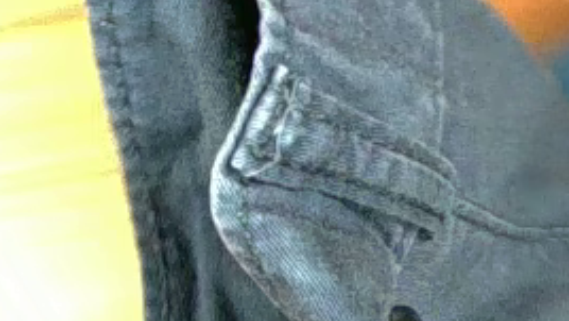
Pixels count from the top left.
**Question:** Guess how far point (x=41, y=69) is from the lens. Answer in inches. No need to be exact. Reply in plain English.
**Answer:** 17 inches from the camera.

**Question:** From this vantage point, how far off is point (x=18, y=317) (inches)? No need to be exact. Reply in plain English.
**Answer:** Looks like 15 inches.

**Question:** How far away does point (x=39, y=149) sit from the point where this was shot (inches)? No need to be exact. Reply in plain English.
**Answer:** That's 16 inches.

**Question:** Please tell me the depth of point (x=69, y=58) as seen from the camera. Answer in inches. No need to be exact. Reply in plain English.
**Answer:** It's 17 inches away.

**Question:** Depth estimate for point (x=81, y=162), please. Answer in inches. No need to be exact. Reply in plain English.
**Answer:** Estimated at 16 inches.

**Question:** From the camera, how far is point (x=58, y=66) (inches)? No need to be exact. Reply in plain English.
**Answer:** Depth: 17 inches.

